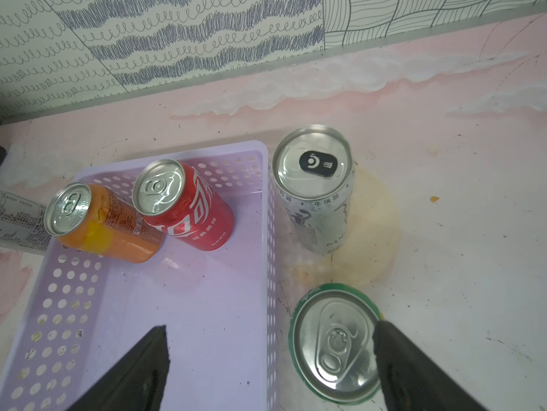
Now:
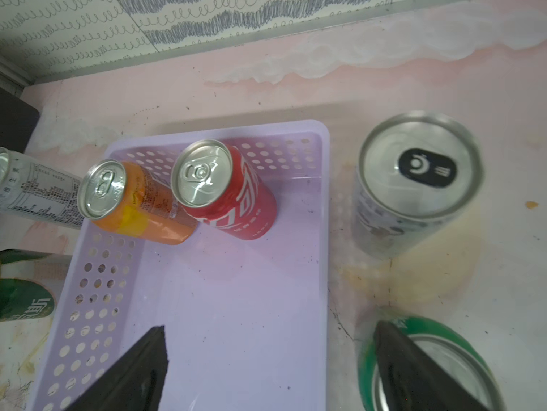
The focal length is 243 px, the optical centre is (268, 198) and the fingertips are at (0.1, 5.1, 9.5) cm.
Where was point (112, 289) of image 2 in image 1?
[76, 310]
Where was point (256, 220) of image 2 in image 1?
[212, 228]
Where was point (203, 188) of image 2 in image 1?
[161, 199]
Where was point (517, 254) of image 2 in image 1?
[427, 239]
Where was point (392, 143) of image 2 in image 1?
[296, 149]
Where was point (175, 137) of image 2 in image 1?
[139, 162]
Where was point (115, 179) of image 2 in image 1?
[81, 199]
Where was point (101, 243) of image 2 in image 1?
[66, 262]
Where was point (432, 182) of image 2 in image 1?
[322, 172]
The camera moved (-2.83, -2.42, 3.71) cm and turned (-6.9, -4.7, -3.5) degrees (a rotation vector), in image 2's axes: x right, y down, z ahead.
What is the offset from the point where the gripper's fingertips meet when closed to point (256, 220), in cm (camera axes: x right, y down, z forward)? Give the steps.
Match in image 1: (212, 228)
Lens distortion: small
Corrected for the turn = (212, 228) rotated by (6.9, 4.7, 3.5) degrees = (232, 196)
Disparity in x = 232 - 256 = -24 px
Pixels from centre = 232 - 268 = -36 px
Depth = (focal length × move right - pixels from centre × move ahead) / disparity = (243 × (-2.83) - (-36) × 3.71) / (-24) = (-687.69 - (-133.56)) / (-24) = -554.13 / (-24) = 23.1 cm
Right of the camera ≈ -1.1 cm
Down from the camera ≈ 1.9 cm
Offset = (right, down, depth) - fingertips = (-1.1, 1.9, 23.1) - (0.1, 5.1, 9.5) = (-1.2, -3.2, 13.6) cm
If I closed now, would that point be between the fingertips? no
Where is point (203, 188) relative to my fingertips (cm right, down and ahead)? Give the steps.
Match in image 1: (161, 199)
Lens distortion: small
Corrected for the turn = (161, 199) rotated by (6.9, 4.7, 3.5) degrees = (184, 164)
Disparity in y = 164 - 188 = -24 px
Pixels from centre = 164 - 198 = -34 px
Depth = (focal length × move down - pixels from centre × move ahead) / disparity = (243 × (-2.42) - (-34) × 3.71) / (-24) = (-588.06 - (-126.14)) / (-24) = -461.92 / (-24) = 19.2 cm
Right of the camera = (x - centre x) × depth / focal length = (203 - 268) × 19.2 / 243 = -5.1 cm
Down from the camera = (y - centre y) × depth / focal length = (188 - 198) × 19.2 / 243 = -0.8 cm
Offset = (right, down, depth) - fingertips = (-5.1, -0.8, 19.2) - (0.1, 5.1, 9.5) = (-5.2, -5.9, 9.7) cm
If I closed now, would that point be between the fingertips? no
